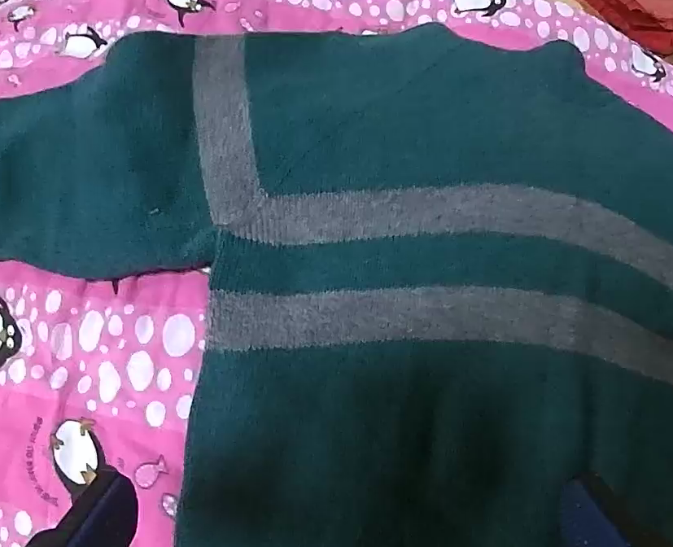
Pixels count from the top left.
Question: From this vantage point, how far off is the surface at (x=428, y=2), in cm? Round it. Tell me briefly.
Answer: Roughly 43 centimeters.

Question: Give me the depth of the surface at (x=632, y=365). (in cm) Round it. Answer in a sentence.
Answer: Its depth is about 26 centimeters.

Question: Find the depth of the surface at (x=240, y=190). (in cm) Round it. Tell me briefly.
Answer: About 28 centimeters from the camera.

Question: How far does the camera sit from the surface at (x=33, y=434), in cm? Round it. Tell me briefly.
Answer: Roughly 25 centimeters from the viewpoint.

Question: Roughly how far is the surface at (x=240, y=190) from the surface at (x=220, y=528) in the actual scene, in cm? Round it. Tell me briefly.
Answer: ~18 centimeters

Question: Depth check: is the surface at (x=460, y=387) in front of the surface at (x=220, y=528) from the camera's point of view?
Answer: no

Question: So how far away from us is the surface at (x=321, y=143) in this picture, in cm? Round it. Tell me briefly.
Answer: 28 centimeters from the camera.

